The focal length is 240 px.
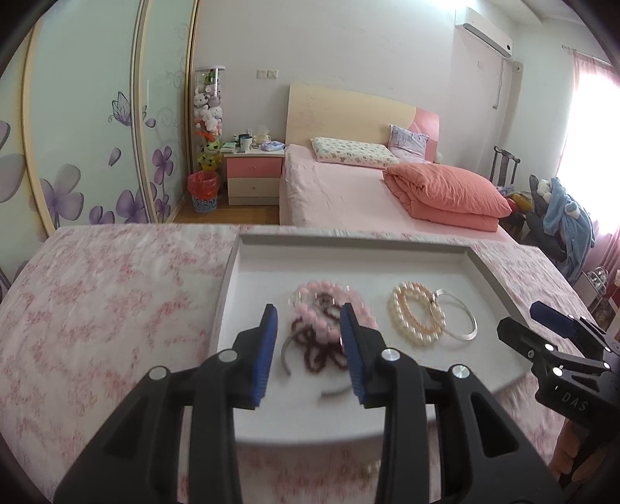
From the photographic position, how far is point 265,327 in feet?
0.337

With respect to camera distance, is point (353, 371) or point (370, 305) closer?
point (353, 371)

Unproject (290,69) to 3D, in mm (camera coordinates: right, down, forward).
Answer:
(-155, -1557, 1577)

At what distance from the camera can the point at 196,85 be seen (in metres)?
1.411

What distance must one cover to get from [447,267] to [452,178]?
40.87 inches

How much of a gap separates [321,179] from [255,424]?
1364mm

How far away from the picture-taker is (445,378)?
0.205ft

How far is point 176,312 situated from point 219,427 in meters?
0.190

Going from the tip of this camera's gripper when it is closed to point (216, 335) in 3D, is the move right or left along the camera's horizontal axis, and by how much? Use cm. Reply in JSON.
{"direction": "left", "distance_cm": 7.0}

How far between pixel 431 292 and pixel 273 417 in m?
0.221

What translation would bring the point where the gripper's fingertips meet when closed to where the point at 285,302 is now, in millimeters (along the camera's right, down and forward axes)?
(-23, 13, 101)

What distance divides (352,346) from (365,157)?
174.9cm

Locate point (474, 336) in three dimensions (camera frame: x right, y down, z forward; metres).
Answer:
(0.187, 0.094, 0.210)

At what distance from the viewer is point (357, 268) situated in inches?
11.12

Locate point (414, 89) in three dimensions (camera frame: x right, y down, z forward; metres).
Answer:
(1.024, -1.584, 1.740)

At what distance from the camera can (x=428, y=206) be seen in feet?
3.527

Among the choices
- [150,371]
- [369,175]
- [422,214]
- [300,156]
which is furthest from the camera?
[300,156]

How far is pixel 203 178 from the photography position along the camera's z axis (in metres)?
1.776

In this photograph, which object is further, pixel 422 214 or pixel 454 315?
pixel 422 214

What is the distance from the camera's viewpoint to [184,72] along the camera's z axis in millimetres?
1343

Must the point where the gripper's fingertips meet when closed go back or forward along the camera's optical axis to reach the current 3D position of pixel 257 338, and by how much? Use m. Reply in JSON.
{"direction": "back", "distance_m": 0.036}

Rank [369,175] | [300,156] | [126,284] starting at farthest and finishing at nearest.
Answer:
[300,156] > [369,175] > [126,284]

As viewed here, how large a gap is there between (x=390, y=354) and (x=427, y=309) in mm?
197

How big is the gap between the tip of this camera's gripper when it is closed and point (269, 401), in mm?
83

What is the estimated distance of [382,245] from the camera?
288 mm

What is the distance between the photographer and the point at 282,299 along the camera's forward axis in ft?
0.765

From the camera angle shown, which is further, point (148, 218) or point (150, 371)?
point (148, 218)
